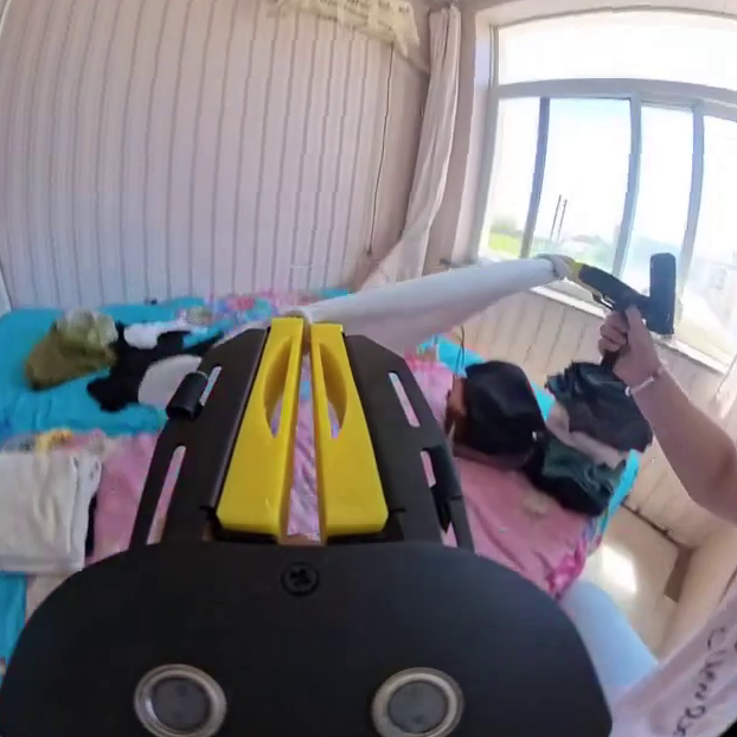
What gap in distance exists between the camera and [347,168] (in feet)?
7.26

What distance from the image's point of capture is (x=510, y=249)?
2.48 m

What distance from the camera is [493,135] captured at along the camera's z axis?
2.21 meters

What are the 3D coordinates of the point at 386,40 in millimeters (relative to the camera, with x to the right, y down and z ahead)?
(259, -2495, 1793)

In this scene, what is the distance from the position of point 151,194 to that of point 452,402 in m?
1.98

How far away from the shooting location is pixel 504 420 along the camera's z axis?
104.8cm

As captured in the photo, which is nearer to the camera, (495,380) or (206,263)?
(495,380)

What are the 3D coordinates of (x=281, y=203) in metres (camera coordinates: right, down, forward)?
(-0.585, -1.136, 2.060)

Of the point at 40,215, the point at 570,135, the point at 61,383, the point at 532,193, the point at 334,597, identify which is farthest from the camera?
the point at 532,193

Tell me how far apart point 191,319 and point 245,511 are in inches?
75.87

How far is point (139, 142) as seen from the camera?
132.6cm

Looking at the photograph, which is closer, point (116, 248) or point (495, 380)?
point (495, 380)

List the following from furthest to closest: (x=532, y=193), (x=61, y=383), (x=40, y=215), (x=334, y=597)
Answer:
1. (x=532, y=193)
2. (x=40, y=215)
3. (x=61, y=383)
4. (x=334, y=597)

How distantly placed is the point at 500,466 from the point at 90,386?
1486mm

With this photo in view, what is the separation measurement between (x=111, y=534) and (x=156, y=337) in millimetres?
1030

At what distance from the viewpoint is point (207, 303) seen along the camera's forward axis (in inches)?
75.82

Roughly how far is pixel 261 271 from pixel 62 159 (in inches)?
60.45

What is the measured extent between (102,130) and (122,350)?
1.33m

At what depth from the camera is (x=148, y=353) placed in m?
1.21

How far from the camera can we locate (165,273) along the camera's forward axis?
5.967ft

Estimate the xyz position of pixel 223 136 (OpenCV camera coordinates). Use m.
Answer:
(-0.872, -1.426, 1.606)

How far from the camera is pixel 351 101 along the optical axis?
6.401ft

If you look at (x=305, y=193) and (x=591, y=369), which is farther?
(x=305, y=193)
